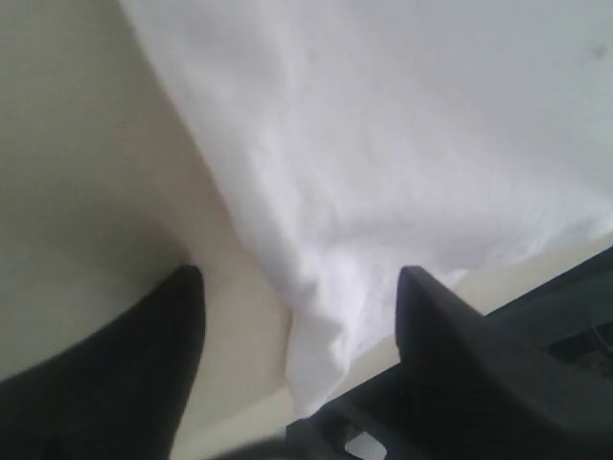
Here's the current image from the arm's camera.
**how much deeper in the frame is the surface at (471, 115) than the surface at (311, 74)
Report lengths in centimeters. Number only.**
4.0

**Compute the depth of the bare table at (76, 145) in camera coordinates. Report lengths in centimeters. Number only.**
8.8

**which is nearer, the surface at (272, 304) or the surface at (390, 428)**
surface at (272, 304)

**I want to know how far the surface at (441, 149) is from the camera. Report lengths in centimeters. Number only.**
14.9

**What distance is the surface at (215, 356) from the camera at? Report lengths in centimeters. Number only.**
15.1

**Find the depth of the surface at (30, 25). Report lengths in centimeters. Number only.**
7.4

